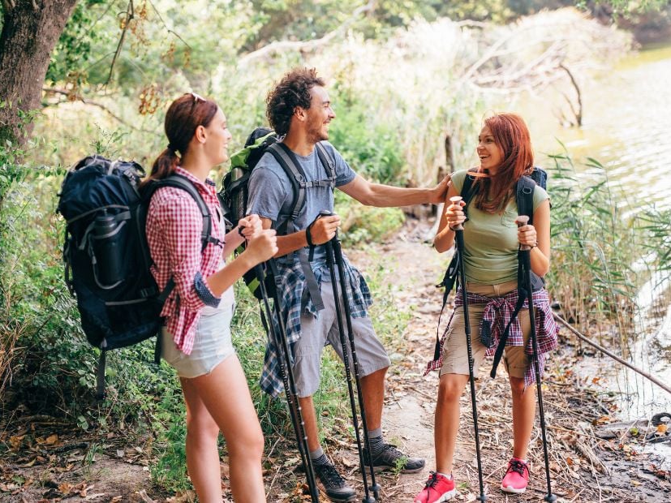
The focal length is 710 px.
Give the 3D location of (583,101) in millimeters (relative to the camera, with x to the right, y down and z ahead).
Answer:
(5877, -3544, 16818)

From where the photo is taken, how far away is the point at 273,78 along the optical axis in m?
10.8

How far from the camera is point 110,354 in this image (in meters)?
4.18

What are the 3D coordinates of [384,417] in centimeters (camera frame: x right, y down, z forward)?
(31, 104, 447)

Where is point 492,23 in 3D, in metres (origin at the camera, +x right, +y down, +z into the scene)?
(4.98, -7.24, 22.62)

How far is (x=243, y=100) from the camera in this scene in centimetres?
916

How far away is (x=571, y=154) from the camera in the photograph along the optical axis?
462 inches

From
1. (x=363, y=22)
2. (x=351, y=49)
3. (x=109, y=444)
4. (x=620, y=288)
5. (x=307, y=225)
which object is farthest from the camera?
(x=363, y=22)

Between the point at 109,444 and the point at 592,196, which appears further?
the point at 592,196

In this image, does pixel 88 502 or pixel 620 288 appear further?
pixel 620 288

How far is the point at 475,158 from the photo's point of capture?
9.72 meters

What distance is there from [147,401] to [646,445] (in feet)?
10.0

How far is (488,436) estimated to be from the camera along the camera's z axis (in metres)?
4.32

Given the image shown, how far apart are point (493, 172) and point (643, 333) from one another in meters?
3.31

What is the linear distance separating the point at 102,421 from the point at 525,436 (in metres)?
2.29

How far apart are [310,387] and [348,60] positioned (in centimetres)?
903

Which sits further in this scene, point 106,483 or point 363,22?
point 363,22

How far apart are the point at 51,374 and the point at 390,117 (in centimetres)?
729

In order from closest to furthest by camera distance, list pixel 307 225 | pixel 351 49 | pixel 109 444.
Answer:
pixel 307 225 < pixel 109 444 < pixel 351 49

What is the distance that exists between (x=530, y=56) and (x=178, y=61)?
9555mm

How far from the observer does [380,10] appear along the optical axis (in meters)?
23.0

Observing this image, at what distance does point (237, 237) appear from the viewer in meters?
2.94

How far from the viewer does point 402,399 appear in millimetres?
4753
